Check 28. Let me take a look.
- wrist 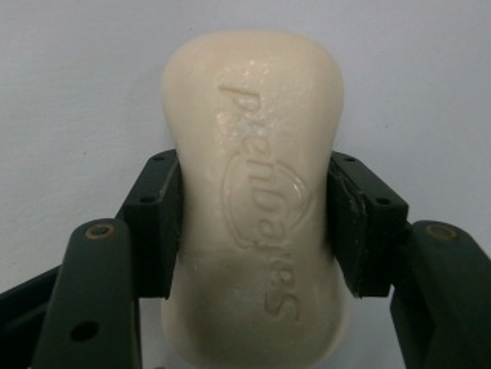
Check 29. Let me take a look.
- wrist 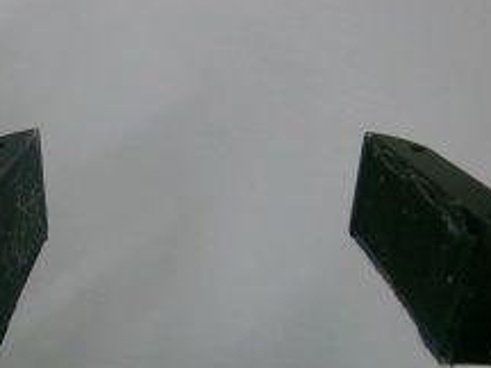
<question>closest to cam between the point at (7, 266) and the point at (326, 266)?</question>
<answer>the point at (7, 266)</answer>
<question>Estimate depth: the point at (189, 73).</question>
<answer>0.205 meters</answer>
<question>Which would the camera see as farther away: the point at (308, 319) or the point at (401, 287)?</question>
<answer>the point at (308, 319)</answer>
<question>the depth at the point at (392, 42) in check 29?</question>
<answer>0.242 meters</answer>
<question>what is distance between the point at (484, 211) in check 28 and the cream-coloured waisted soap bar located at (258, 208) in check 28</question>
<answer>0.094 meters</answer>
